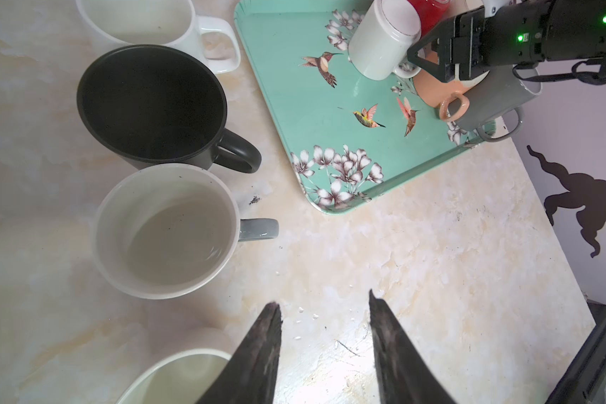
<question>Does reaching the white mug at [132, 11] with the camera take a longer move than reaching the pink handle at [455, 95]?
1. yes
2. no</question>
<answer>2.</answer>
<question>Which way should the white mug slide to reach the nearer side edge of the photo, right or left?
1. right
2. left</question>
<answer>2.</answer>
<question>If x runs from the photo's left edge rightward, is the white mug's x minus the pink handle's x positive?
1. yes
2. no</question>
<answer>2.</answer>
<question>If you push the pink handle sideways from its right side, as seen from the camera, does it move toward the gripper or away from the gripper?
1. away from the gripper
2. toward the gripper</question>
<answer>2.</answer>
